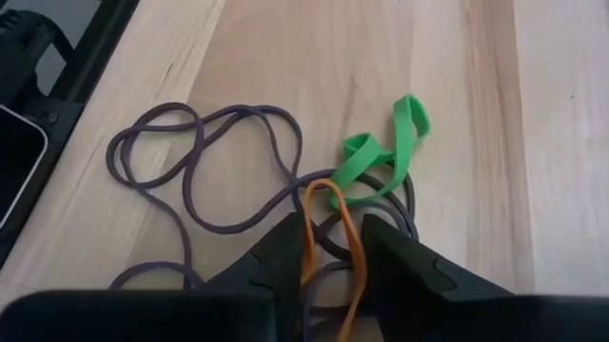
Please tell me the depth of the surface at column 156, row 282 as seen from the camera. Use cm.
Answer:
The surface at column 156, row 282 sits about 10.6 cm away.
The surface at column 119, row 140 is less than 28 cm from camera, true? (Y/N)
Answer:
Y
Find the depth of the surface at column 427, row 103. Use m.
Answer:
0.129 m.
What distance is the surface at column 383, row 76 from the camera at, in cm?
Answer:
Estimated at 13.4 cm.
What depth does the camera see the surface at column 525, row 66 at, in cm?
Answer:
Somewhere near 13.4 cm.
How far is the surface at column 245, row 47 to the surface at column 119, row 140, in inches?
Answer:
~2.6 in
